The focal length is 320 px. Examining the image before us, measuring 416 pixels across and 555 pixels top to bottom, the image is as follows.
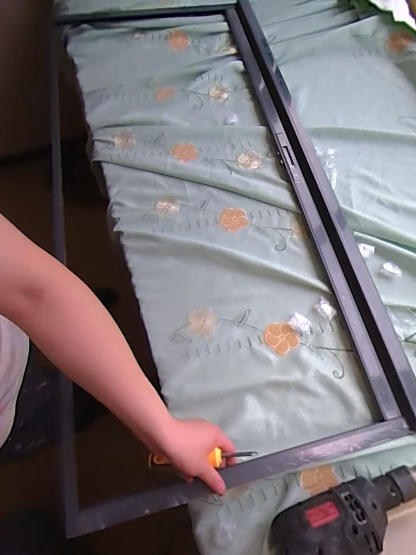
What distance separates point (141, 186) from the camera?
0.727m

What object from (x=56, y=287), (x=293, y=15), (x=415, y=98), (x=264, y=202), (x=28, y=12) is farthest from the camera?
(x=28, y=12)

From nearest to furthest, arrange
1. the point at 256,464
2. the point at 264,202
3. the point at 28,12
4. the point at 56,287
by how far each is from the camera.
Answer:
1. the point at 56,287
2. the point at 256,464
3. the point at 264,202
4. the point at 28,12

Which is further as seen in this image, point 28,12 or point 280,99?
point 28,12

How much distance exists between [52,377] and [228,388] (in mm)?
505

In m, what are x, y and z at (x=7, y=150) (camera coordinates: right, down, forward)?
(-0.945, -0.597, 1.450)

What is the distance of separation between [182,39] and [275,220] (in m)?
0.585

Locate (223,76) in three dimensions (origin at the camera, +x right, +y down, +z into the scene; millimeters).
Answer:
(40, -529, 807)

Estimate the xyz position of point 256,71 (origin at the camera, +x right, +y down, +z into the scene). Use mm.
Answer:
(127, -544, 813)

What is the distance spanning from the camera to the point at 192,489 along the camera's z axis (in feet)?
1.561

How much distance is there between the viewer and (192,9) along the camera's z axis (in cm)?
87.7

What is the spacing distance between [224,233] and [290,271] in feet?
0.527

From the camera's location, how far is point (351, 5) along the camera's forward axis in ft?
2.969

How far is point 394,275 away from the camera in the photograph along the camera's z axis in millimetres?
651

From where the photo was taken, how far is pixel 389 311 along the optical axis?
0.636 metres

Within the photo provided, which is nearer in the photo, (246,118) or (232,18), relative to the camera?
(246,118)

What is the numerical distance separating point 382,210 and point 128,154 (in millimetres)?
600

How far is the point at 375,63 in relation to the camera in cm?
86.2

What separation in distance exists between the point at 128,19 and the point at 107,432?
127.5 centimetres

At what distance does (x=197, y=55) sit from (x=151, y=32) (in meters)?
0.142

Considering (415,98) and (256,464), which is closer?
(256,464)

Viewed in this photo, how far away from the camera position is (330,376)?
1.959 feet

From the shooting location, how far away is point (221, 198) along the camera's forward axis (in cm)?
71.7
